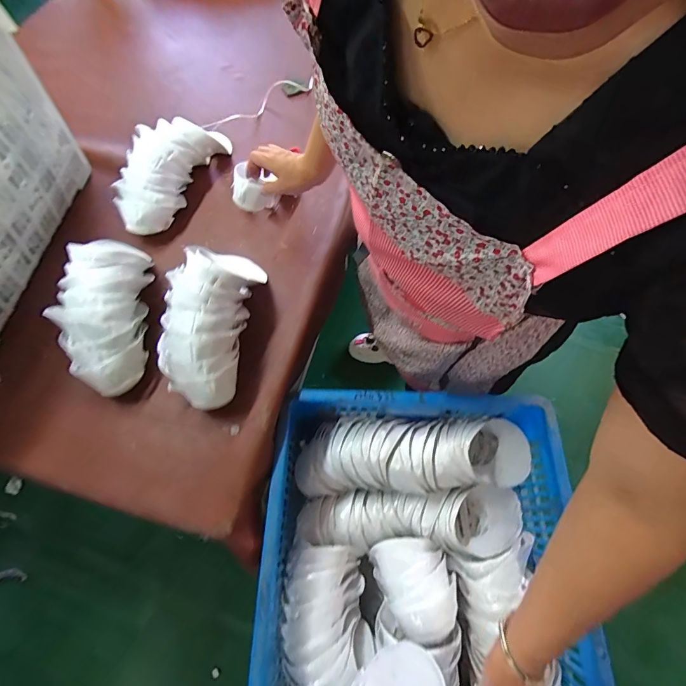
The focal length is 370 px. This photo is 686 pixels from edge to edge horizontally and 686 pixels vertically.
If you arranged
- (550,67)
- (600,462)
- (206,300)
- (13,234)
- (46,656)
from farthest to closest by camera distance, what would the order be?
1. (46,656)
2. (13,234)
3. (206,300)
4. (600,462)
5. (550,67)

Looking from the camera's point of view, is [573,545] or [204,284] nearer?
[573,545]

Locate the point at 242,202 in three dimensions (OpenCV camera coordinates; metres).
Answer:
(-0.212, -0.294, 0.787)

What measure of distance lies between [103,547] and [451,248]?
144.3cm

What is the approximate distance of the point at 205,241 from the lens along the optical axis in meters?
0.790

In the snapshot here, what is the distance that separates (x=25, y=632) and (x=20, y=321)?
0.928 metres

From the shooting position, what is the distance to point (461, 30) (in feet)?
0.643

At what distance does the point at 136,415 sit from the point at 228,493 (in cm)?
22.1

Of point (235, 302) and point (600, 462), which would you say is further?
point (235, 302)

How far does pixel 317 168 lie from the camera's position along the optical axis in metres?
0.603

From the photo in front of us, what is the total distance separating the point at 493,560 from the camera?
65.7cm

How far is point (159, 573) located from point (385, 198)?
145.6 cm

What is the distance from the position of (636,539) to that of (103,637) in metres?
1.440

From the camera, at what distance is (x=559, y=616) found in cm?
35.5

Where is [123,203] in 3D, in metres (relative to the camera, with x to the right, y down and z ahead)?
(-0.446, -0.283, 0.760)

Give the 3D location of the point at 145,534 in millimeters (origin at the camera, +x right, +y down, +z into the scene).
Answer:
(-657, 638, 1246)

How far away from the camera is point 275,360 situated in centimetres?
64.9

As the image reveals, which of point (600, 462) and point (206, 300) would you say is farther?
point (206, 300)

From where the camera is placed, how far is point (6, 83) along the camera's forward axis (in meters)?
0.630

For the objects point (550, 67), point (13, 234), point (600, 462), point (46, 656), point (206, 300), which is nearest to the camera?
point (550, 67)

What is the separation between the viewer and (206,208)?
83.9 centimetres

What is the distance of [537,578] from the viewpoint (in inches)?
15.78

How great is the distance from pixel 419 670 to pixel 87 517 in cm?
116.5
